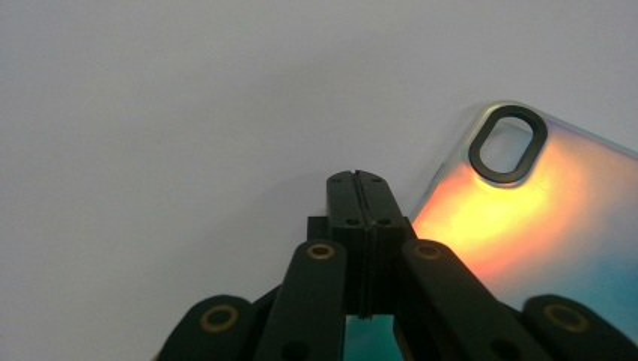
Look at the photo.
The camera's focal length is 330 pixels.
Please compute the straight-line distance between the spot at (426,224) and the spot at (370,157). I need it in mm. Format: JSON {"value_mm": 38}
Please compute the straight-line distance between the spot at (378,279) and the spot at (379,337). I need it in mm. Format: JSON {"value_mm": 20}
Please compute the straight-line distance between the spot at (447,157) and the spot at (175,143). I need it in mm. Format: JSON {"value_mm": 107}
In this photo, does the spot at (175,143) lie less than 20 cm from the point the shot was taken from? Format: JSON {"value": true}
